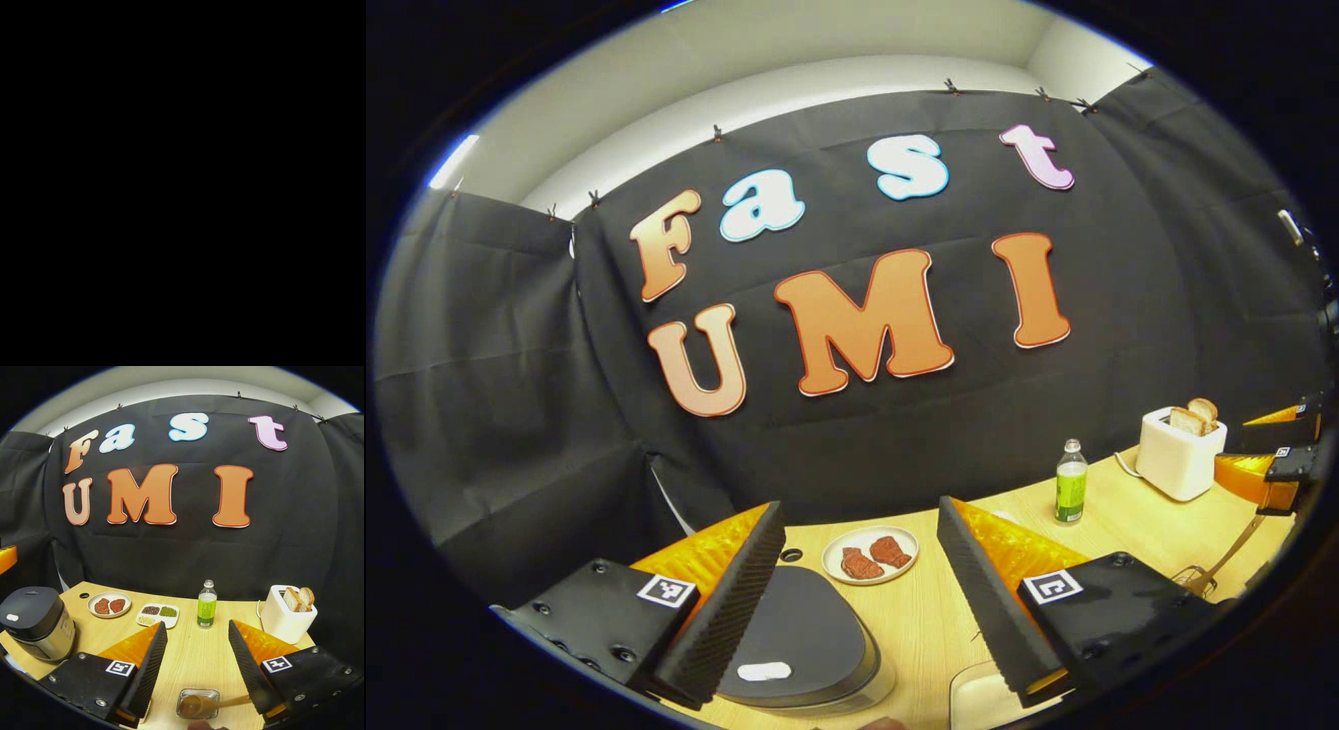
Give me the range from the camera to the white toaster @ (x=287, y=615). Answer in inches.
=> 13.1 inches
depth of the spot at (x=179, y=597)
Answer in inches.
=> 31.8 inches
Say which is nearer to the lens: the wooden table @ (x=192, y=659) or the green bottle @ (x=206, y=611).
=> the wooden table
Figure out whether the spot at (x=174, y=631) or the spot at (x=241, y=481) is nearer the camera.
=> the spot at (x=174, y=631)
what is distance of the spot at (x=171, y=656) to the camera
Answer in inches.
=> 14.8 inches
